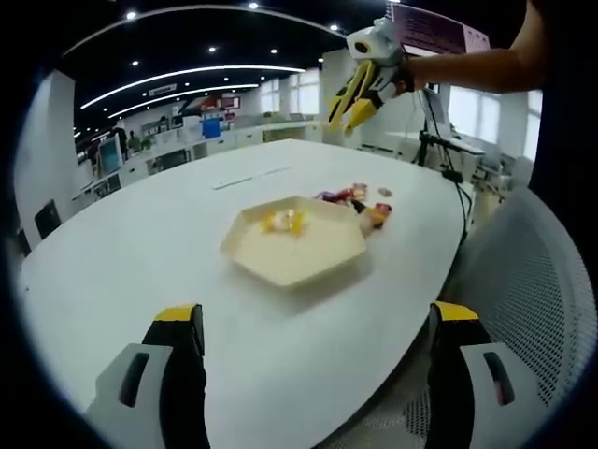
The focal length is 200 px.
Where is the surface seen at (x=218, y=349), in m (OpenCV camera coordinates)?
(-0.097, 0.131, 0.157)

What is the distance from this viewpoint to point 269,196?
47.3 cm

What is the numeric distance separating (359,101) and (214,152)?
95.73 inches

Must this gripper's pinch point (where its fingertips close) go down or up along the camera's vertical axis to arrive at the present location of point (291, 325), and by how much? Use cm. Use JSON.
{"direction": "down", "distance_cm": 6.0}

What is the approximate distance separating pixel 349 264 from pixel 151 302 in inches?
11.55

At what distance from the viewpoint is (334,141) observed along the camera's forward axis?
4.237 m

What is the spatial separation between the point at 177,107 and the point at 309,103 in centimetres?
433.0

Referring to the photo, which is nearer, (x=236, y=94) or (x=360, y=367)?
(x=360, y=367)

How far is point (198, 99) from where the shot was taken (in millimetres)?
4697

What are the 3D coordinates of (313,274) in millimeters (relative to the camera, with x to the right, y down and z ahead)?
(2, 58, 217)

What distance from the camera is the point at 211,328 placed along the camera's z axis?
17.7 cm

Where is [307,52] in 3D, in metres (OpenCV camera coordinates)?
(-0.107, -4.386, 3.696)

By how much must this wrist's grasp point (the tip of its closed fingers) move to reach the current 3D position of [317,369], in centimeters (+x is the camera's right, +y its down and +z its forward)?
(0.7, 8.6, 2.3)

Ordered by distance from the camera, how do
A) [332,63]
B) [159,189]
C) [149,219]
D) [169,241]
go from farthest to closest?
1. [332,63]
2. [159,189]
3. [149,219]
4. [169,241]

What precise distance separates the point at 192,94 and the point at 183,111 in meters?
0.662

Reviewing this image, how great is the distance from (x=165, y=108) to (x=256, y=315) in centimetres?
730.9

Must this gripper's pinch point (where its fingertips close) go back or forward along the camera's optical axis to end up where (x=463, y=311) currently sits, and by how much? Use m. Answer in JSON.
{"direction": "back", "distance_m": 0.048}

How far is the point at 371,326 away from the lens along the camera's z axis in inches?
7.30

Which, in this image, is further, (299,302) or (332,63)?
(332,63)

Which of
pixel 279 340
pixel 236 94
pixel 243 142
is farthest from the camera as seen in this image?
pixel 236 94

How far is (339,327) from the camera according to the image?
0.188m

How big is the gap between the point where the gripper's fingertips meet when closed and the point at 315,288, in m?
0.117

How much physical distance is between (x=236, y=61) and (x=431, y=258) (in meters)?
5.990

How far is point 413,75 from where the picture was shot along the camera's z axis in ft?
0.761

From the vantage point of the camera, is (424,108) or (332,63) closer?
(424,108)

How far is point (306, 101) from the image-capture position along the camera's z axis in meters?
4.927

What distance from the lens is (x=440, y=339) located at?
0.212 ft
